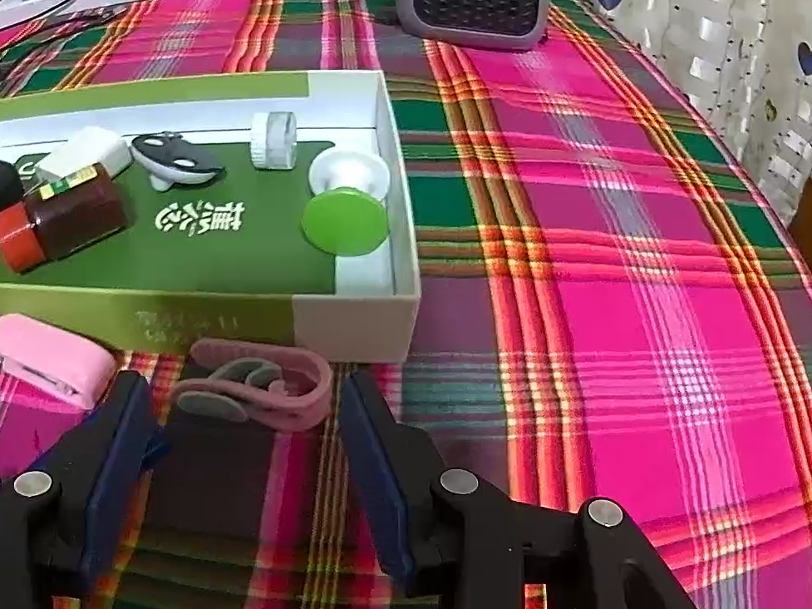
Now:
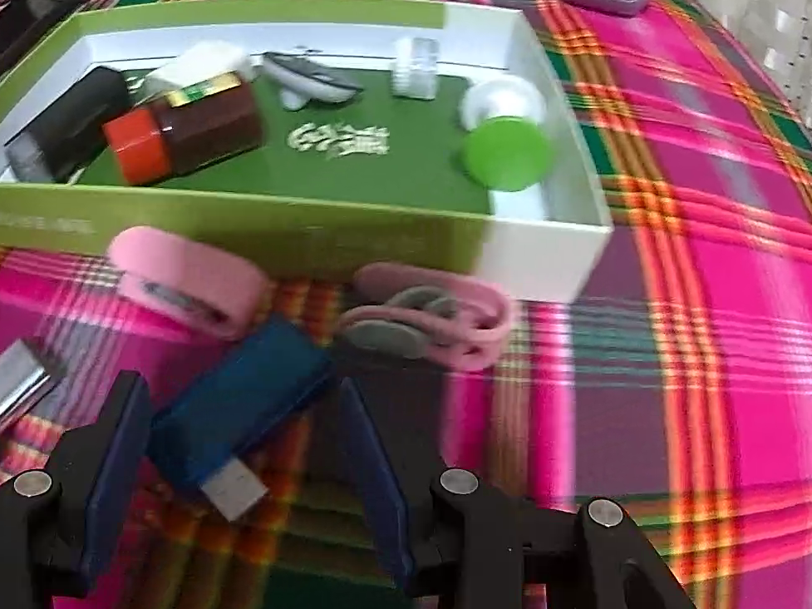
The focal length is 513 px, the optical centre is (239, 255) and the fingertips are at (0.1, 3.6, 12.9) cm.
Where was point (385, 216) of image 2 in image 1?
[209, 298]
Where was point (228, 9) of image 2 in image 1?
[111, 94]
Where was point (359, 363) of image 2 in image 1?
[194, 428]
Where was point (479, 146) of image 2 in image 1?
[316, 218]
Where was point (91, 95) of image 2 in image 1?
out of view
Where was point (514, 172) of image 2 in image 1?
[352, 239]
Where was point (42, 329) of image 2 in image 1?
out of view
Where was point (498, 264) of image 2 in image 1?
[314, 334]
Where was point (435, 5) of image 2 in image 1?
[300, 74]
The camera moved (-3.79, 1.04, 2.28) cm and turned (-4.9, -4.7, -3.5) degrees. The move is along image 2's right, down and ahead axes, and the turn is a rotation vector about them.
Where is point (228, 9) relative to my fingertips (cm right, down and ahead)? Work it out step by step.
In image 1: (111, 94)
Lens distortion: too large to triangulate
Estimated depth ~ 23.8 cm
Right of the camera ~ -0.5 cm
Down from the camera ~ -12.4 cm
From the fingertips = (right, down, depth) - fingertips = (-0.5, -12.4, 23.8) - (0.1, 3.6, 12.9) = (-0.6, -16.0, 10.9) cm
Between the fingers? no
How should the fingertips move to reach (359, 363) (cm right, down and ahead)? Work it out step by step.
In image 1: (194, 428)
Lens distortion: small
With the camera's turn undone = (194, 428) rotated by (4.9, 4.7, 3.5) degrees = (228, 378)
Parallax in x = 228 - 359 = -131 px
Pixels from centre = 228 - 239 = -11 px
Depth = (focal length * move right - pixels from centre * move ahead) / parallax = (513 * (-3.79) - (-11) * 2.28) / (-131) = (-1944.27 - (-25.08)) / (-131) = -1919.19 / (-131) = 14.7 cm
Right of the camera ~ 3.5 cm
Down from the camera ~ 3.2 cm
From the fingertips = (right, down, depth) - fingertips = (3.5, 3.2, 14.7) - (0.1, 3.6, 12.9) = (3.4, -0.4, 1.8) cm
Between the fingers? no
